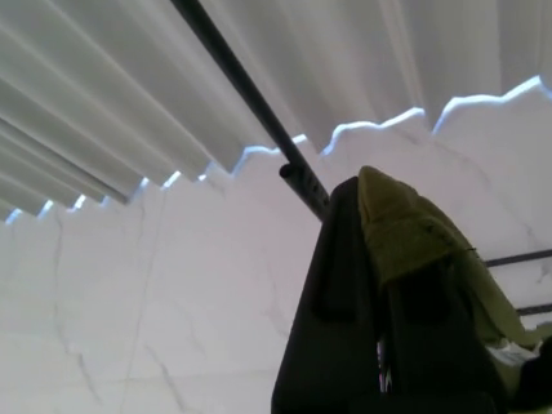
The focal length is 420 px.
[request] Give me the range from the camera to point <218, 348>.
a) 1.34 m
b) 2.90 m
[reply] a
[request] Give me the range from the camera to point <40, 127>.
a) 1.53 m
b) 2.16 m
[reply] a
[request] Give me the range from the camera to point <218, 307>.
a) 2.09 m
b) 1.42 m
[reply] b
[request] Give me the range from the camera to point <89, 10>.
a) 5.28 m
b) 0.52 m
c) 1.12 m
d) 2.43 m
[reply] c
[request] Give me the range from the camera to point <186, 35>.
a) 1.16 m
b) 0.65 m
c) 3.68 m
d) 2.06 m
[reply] a
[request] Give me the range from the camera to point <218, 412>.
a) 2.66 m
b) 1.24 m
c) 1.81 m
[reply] b
